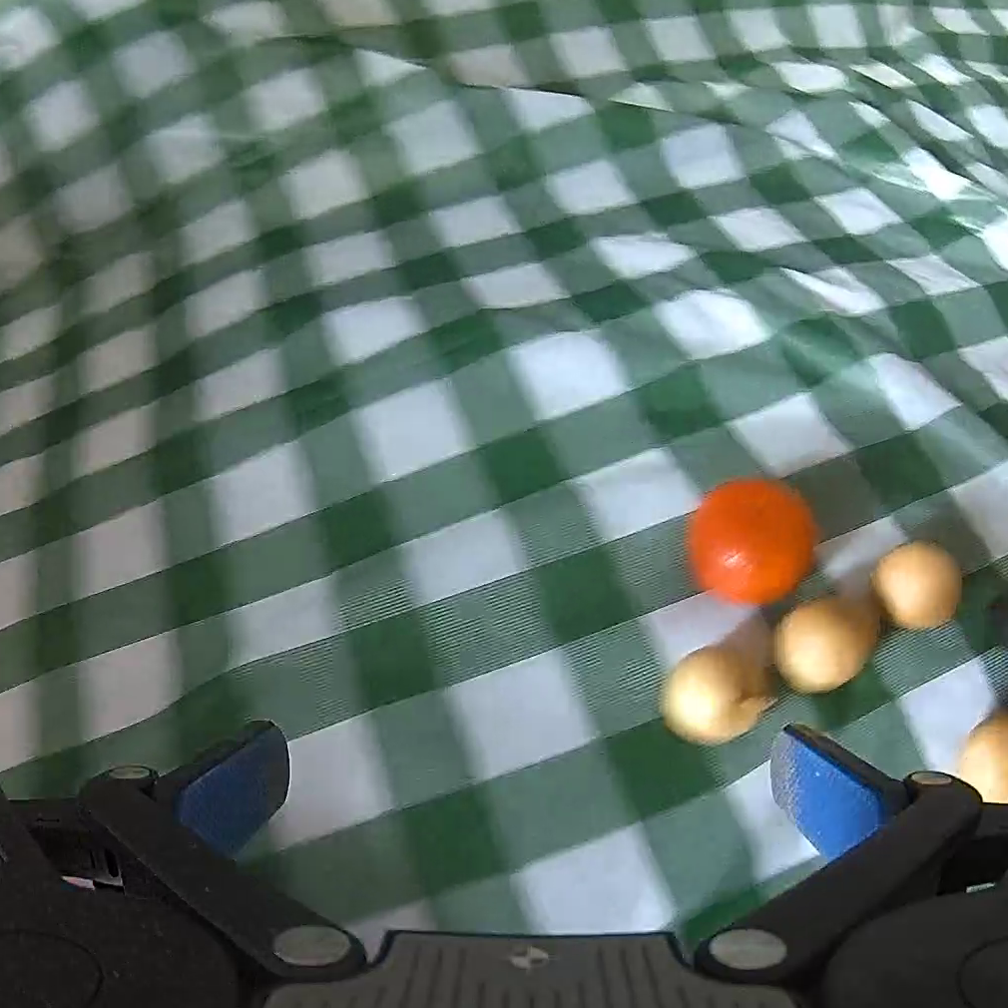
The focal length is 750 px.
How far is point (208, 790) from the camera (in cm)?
10.3
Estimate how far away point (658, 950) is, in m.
0.061
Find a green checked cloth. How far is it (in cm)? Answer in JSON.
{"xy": [303, 291], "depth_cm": 30.2}
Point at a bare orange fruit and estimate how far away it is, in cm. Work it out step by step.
Position in the image: (753, 530)
Opposite edges: (753, 478), (753, 604)
Apparent size = 604 - 478 = 126 px
Actual size ~ 3.6 cm
Depth = focal length * actual size / apparent size = 750 * 3.6 / 126 = 21.4 cm
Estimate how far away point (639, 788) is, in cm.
18.9
